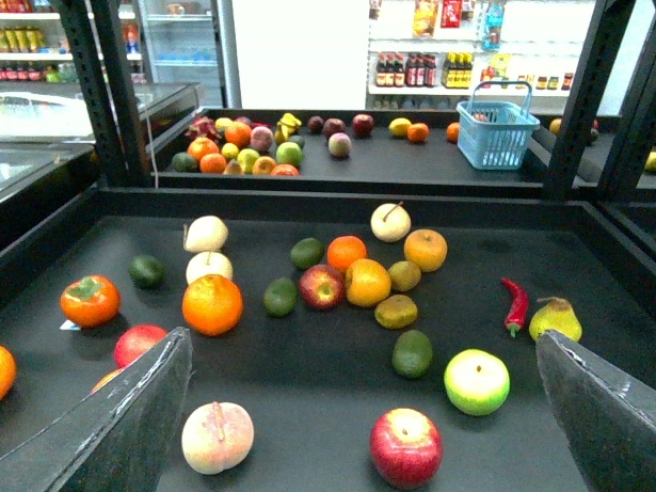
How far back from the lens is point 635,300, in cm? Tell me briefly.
Point 635,300 appears at a camera distance of 79.3 centimeters.
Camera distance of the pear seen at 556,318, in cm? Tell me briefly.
The pear seen at 556,318 sits 65.9 centimeters from the camera.
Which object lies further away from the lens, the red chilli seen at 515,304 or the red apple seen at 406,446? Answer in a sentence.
Comparing how far the red chilli seen at 515,304 and the red apple seen at 406,446 are from the camera, the farther is the red chilli.
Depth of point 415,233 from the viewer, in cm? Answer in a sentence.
Seen from the camera, point 415,233 lies at a depth of 89.1 centimeters.
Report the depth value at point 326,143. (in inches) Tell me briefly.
The camera is separated from point 326,143 by 64.4 inches.
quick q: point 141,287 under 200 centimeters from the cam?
Yep.
